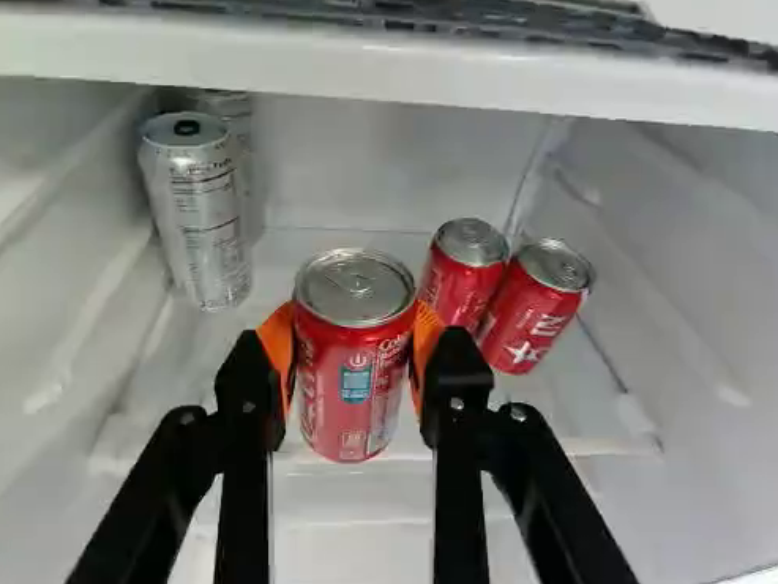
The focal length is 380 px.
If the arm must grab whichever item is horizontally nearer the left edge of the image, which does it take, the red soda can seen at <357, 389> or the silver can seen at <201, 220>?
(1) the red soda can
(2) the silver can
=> 2
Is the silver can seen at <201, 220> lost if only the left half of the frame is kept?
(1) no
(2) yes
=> 1
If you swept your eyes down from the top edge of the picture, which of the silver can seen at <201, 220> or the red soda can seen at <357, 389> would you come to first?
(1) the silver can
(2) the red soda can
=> 1
